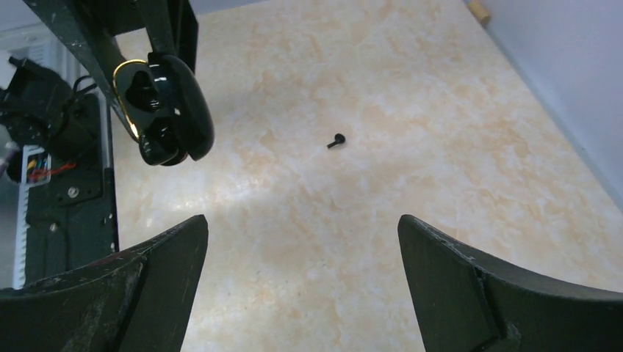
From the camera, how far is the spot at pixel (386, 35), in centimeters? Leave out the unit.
60

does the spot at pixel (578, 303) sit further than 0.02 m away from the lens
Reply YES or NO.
YES

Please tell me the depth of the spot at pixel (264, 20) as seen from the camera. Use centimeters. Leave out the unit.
62

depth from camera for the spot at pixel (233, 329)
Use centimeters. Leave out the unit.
40

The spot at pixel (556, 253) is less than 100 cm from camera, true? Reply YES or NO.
YES

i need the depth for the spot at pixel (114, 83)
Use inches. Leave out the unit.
6

